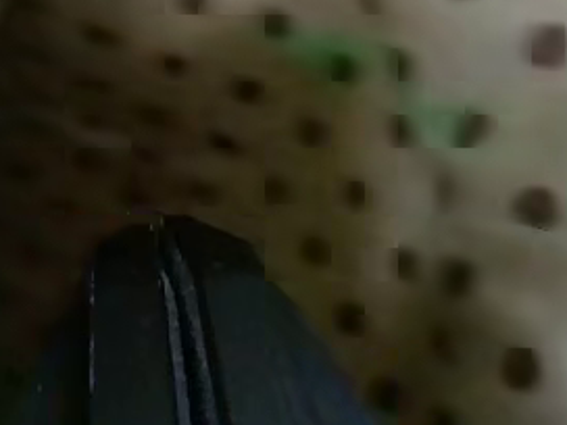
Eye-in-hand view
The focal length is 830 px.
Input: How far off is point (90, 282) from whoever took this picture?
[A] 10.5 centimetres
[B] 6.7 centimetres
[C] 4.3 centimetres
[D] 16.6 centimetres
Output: B
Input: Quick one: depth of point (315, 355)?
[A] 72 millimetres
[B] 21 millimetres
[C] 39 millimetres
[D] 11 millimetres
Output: A
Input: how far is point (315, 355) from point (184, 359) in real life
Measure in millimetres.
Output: 11 millimetres
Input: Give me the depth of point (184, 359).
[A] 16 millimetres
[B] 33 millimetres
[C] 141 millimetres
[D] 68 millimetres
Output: D
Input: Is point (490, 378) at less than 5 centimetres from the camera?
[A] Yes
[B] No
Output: B
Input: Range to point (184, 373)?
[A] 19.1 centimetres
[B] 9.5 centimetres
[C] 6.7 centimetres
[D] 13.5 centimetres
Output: C
